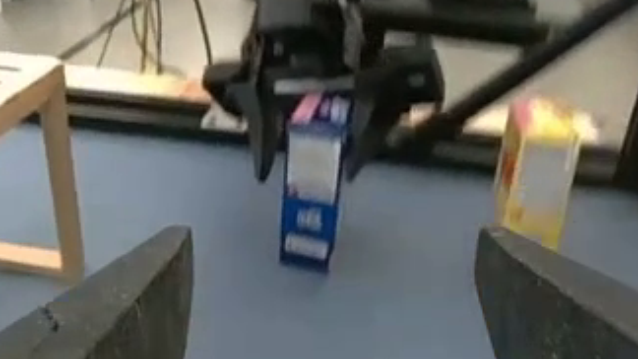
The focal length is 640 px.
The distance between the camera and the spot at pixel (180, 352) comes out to 10 centimetres.
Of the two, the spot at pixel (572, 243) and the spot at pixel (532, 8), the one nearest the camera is the spot at pixel (572, 243).
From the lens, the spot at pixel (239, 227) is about 56 centimetres away.
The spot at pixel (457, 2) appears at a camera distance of 100 centimetres.
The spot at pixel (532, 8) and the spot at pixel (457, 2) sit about 11 centimetres from each other.
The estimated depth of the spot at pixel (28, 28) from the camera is 337 centimetres.
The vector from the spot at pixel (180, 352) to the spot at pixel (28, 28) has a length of 373 centimetres.
